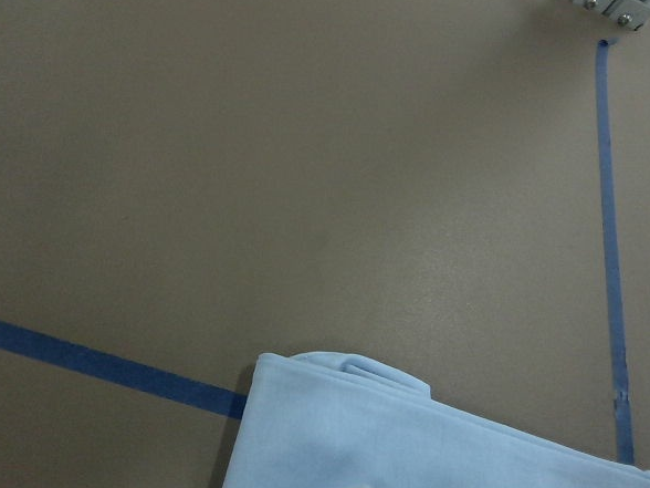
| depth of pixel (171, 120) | 26.8 centimeters |
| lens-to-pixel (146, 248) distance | 23.2 centimeters |
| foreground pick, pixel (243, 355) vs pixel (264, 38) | Pixel (243, 355) |
